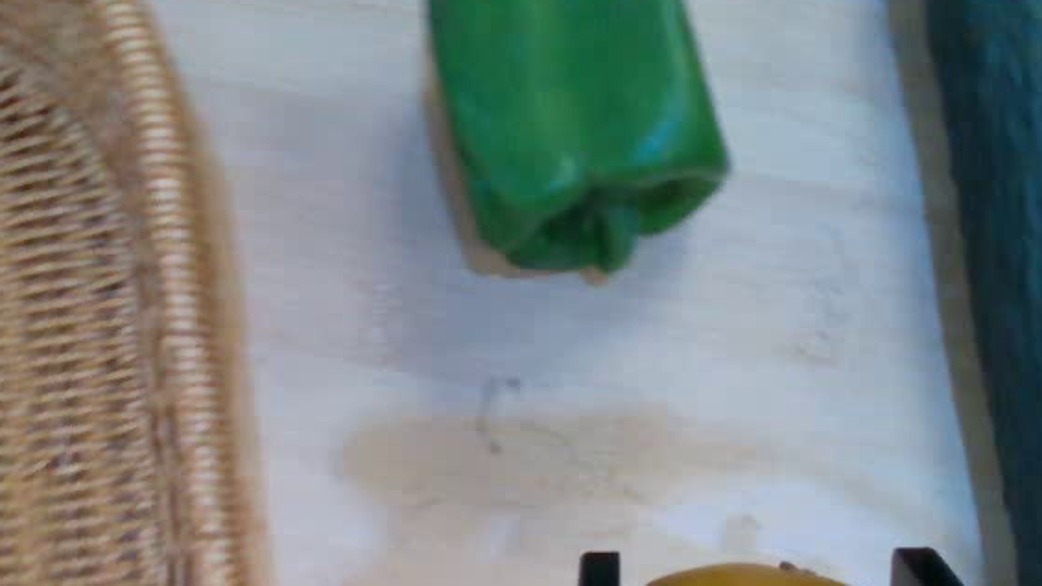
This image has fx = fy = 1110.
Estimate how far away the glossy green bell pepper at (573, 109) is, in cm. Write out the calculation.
Physical span ≈ 5.9 cm
Opposite edges: (454, 140), (704, 76)
Span in pixels = √((704 - 454)² + (140 - 76)²) = 258 px
Distance from the camera = focal length · physical span / span in pixels = 1110 · 5.9 / 258 = 25.4 cm
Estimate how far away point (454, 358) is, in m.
0.32
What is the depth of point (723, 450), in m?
0.31
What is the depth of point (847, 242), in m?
0.31
